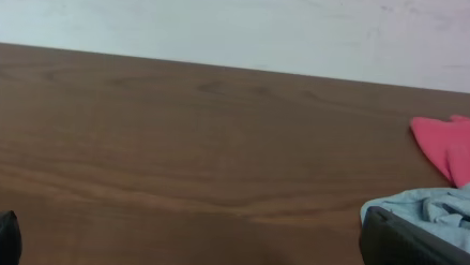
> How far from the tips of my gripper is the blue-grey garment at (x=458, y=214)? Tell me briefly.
Distance is 12.3in.
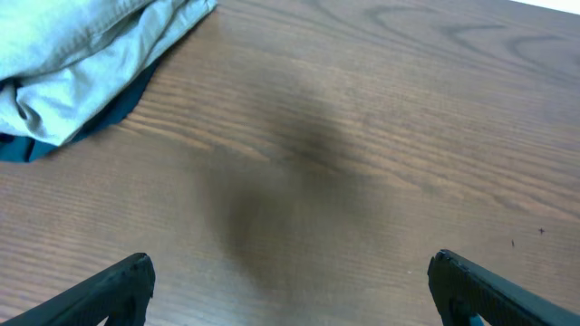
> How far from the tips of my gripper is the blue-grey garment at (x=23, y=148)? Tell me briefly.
Distance is 11.0in.
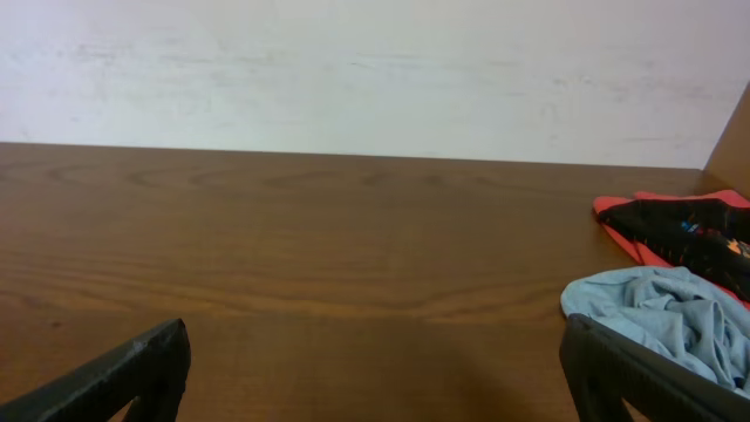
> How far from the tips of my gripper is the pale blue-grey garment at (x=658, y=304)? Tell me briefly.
Distance is 12.0in.
